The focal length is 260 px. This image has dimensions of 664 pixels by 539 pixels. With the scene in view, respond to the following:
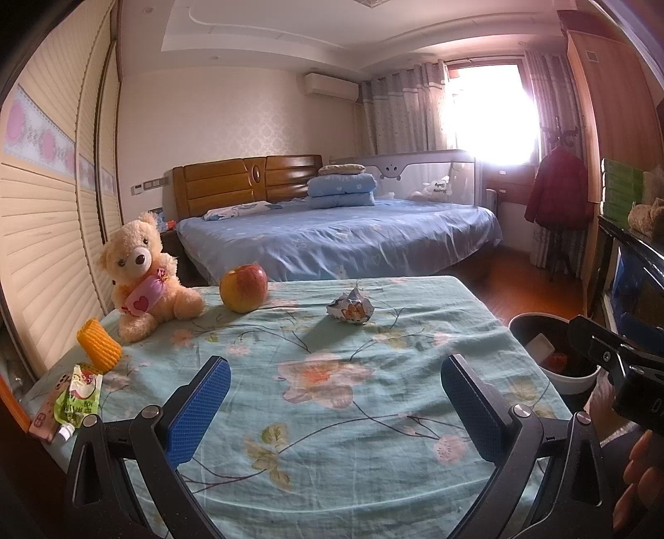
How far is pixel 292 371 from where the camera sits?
0.293 metres

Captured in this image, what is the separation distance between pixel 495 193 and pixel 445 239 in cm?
149.3

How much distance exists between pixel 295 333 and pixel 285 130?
2.827 meters

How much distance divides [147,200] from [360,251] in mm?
2179

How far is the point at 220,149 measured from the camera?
210.4 cm

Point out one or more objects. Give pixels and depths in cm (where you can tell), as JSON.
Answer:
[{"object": "yellow foam sleeve", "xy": [98, 350]}, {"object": "table", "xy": [332, 456], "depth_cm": 18.1}, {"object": "blue bed", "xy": [340, 236], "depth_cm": 75.4}, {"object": "crumpled printed wrapper", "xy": [351, 308], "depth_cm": 37.6}, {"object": "dark bin", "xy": [552, 353]}, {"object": "teddy bear", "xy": [143, 282], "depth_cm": 34.7}]

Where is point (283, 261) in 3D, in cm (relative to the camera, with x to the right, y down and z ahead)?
(-12.9, -5.7, 61.8)

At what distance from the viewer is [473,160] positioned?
157.7cm

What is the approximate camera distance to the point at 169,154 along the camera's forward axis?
70.50 inches

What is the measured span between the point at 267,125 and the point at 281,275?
2.524 meters

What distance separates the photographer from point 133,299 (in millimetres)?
337

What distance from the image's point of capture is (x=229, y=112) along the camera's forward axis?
202.8 cm

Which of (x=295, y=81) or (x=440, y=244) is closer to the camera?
(x=440, y=244)

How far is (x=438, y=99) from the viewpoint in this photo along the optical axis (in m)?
2.085

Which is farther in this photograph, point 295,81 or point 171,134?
point 295,81

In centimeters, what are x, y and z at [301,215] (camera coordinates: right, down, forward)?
(-21.4, -42.1, 151.0)

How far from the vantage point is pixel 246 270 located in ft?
1.396

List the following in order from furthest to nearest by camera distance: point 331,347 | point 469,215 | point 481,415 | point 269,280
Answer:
point 469,215
point 269,280
point 331,347
point 481,415
